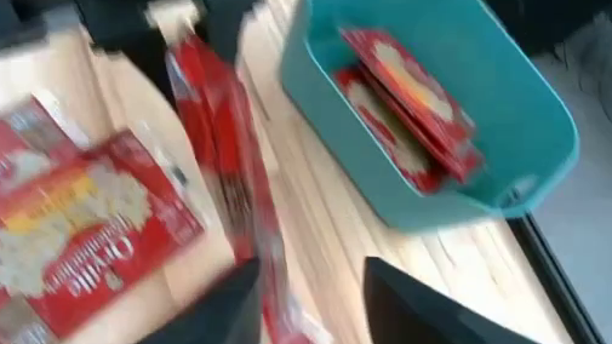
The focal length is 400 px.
**Based on the wrist camera, what up or down move of the end effector aligns it with the teal basket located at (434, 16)? (in cm)**
The teal basket is 9.6 cm up.

**How far is the teal basket from me, looking through this camera? (in cm)**
42.2 cm.

**On which side, left or right, of the fingers is the teal basket?**
From what I can see, right.

